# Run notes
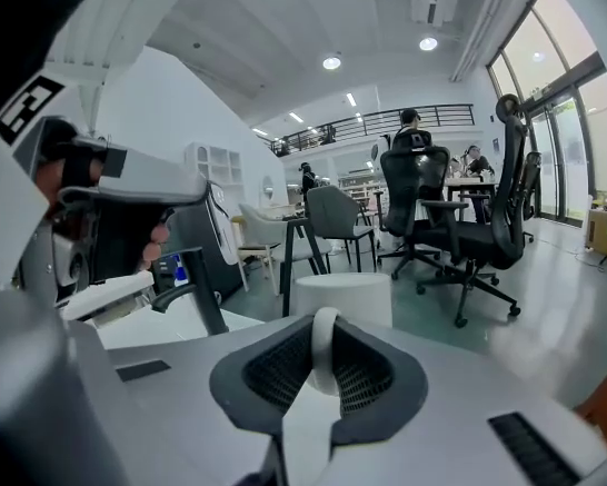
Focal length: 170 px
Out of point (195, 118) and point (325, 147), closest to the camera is point (195, 118).
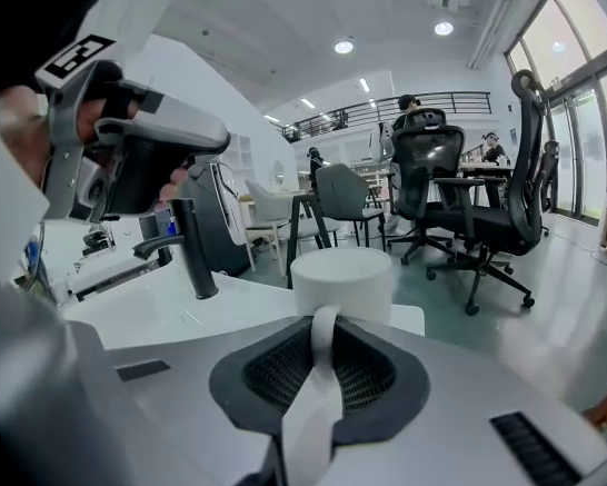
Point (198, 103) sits 6.6ft from the camera.
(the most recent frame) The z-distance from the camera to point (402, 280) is 3.2ft.
